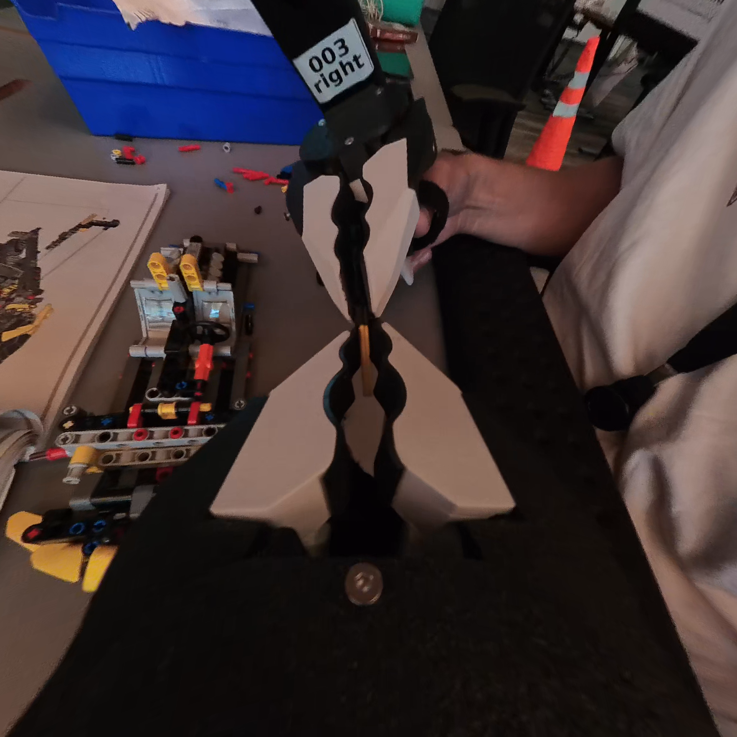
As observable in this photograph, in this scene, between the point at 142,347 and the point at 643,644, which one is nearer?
the point at 643,644

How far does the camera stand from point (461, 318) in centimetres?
25.6

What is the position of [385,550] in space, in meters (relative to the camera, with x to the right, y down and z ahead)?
(0.009, 0.100, 0.169)

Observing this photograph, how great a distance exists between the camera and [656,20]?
470 millimetres

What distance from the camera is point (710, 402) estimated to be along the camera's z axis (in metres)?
0.166

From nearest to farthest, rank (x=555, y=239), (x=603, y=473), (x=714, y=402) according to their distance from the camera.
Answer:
(x=714, y=402)
(x=603, y=473)
(x=555, y=239)

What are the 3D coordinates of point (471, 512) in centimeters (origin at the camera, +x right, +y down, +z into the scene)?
(2.1, 3.0, 6.4)

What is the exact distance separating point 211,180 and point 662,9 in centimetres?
70.4

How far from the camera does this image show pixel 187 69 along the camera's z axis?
1.042 feet

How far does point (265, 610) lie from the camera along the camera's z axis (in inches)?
1.83

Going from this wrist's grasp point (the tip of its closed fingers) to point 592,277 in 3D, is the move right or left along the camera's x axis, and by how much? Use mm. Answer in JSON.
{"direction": "right", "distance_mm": 178}

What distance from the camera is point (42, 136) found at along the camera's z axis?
32.9 cm

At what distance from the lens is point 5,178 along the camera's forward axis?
280 mm

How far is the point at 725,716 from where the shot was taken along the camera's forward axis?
19.6 centimetres

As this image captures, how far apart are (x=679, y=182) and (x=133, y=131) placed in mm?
510

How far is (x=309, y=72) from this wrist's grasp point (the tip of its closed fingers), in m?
0.163

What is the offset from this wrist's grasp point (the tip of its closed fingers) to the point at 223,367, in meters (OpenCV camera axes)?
(-0.096, 0.014, 0.053)

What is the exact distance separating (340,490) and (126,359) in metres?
0.207

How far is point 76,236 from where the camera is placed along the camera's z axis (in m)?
0.256

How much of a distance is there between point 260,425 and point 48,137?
0.474m

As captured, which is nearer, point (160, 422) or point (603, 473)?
point (160, 422)

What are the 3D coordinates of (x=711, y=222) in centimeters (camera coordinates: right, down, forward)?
(19.5, -8.3, 17.5)

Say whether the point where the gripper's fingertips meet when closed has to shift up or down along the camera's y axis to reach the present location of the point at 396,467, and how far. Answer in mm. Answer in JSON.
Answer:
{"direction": "down", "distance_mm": 38}

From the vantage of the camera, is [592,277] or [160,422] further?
[592,277]

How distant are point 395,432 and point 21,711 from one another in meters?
0.186

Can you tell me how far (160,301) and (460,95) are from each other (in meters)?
0.899

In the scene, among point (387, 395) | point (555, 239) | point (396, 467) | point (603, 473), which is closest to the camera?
point (396, 467)
